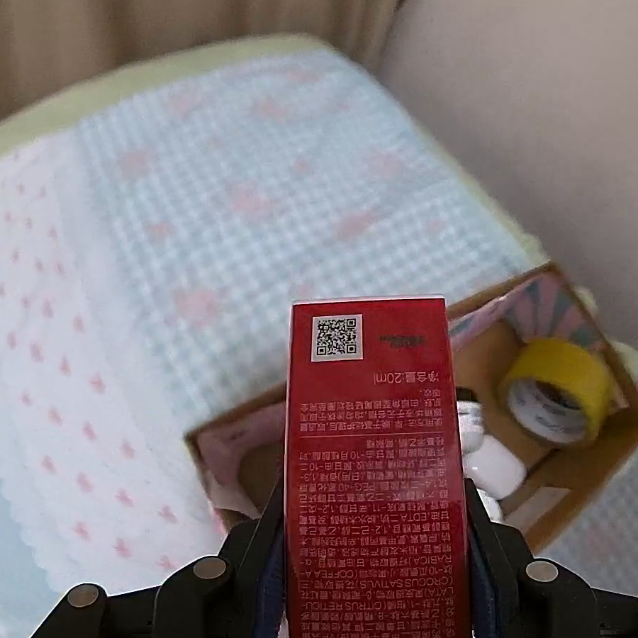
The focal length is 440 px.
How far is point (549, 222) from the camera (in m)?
0.614
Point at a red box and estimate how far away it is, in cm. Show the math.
Pixel: (375, 470)
Opposite edges: (284, 509), (463, 502)
Apparent size = √((463 - 284)² + (509 - 502)²) = 179 px
Real size ≈ 4.0 cm
Depth = focal length × real size / apparent size = 440 × 4.0 / 179 = 9.8 cm
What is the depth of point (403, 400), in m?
0.100
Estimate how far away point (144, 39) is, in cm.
45.8
